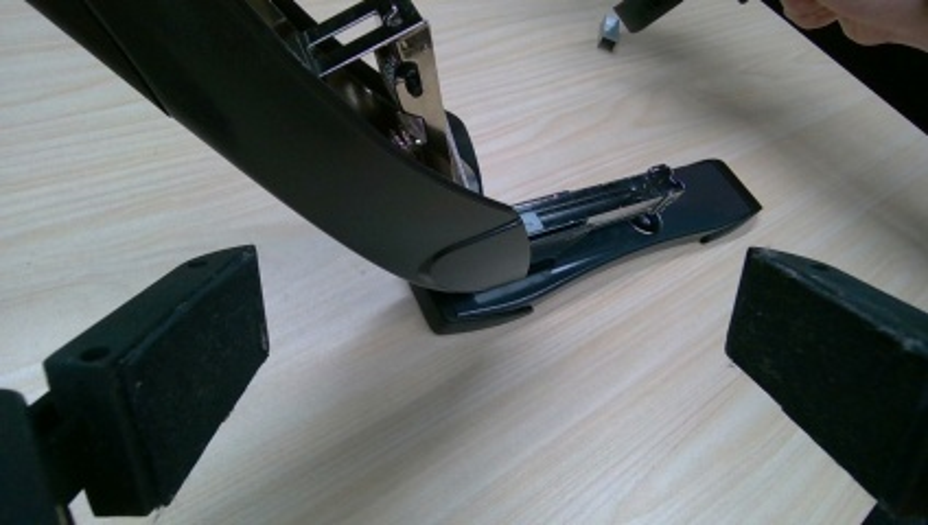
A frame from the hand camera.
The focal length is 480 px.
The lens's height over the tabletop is 19.8 cm.
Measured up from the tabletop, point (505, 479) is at 0.0 cm.
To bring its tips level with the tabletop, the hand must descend 10.4 cm.
